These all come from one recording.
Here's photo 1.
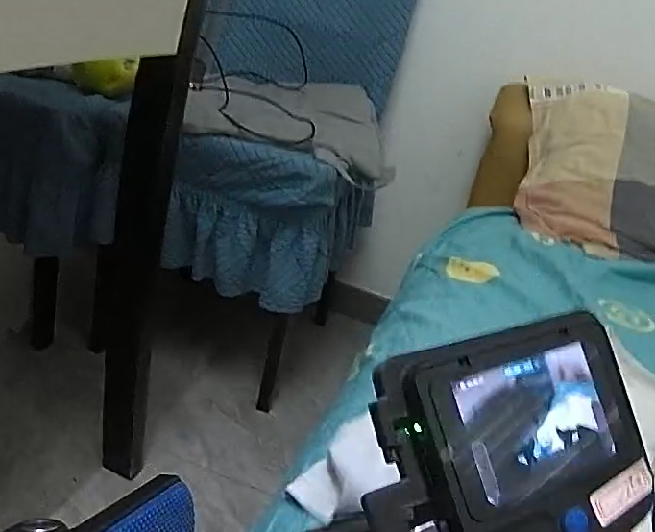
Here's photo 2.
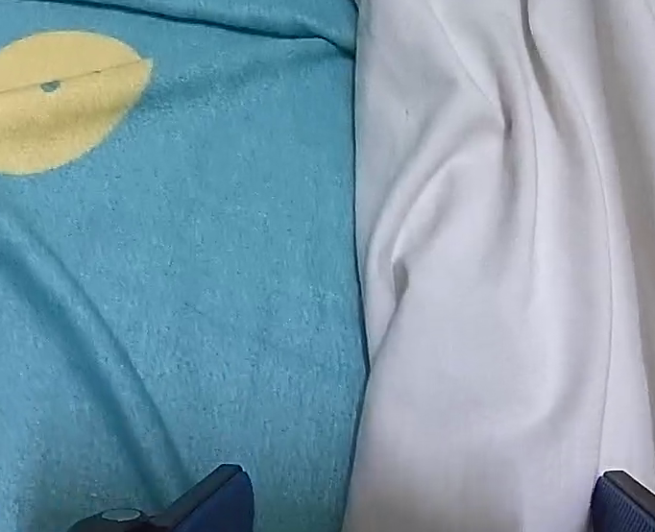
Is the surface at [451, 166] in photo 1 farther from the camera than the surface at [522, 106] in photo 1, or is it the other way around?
The surface at [451, 166] in photo 1.
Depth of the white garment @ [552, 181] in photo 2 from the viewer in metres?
About 0.19 meters.
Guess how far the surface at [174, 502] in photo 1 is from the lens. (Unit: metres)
The depth is 0.12 meters.
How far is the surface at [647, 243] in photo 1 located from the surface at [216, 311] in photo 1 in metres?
roughly 0.83 meters
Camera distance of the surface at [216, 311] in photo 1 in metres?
The surface at [216, 311] in photo 1 sits about 1.42 meters away.
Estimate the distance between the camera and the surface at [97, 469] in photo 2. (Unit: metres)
The surface at [97, 469] in photo 2 sits about 0.16 meters away.
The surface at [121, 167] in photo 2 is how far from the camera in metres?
Approximately 0.19 meters.
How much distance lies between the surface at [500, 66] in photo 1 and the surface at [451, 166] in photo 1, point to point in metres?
My estimate is 0.22 meters.
